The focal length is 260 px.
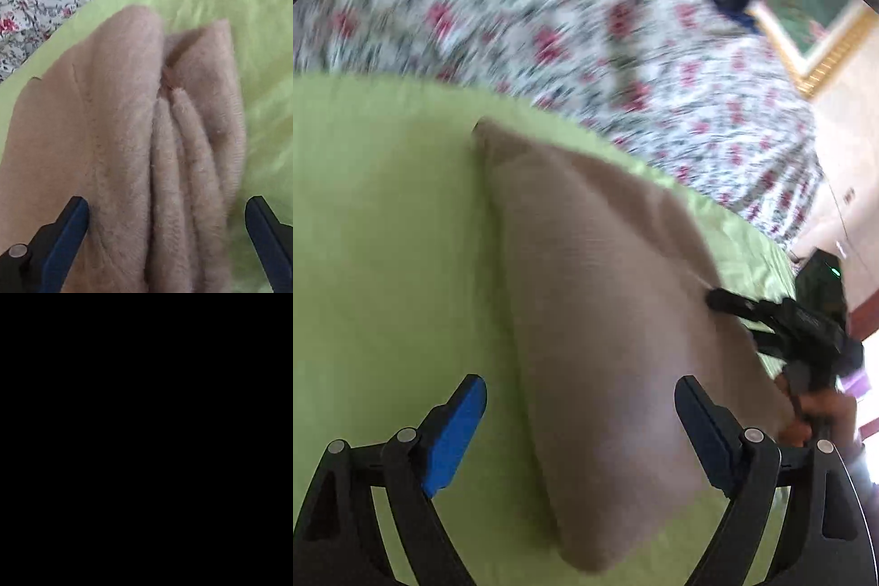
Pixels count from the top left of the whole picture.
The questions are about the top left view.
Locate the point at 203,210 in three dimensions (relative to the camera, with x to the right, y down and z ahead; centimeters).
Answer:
(2.5, 2.9, 11.0)

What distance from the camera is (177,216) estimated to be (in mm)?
104

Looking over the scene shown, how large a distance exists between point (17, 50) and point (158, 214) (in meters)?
0.50

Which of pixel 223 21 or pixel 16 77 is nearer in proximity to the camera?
pixel 223 21

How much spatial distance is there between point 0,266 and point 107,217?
5.1 cm

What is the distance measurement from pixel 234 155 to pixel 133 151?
5.3 cm

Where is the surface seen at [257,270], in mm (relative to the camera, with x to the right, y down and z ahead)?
(51, 60, 103)

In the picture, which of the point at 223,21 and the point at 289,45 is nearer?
the point at 289,45

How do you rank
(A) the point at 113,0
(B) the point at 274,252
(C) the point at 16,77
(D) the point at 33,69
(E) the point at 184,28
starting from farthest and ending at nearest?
(C) the point at 16,77 → (D) the point at 33,69 → (A) the point at 113,0 → (E) the point at 184,28 → (B) the point at 274,252

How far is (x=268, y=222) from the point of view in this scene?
8.5 centimetres

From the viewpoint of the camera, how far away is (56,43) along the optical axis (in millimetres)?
364

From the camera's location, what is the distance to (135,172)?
10.9cm

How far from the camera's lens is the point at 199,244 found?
106 millimetres

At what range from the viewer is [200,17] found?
0.598 feet

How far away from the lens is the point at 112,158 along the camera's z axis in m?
0.12

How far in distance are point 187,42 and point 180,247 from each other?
5.10 inches

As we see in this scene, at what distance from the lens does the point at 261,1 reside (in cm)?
14.2
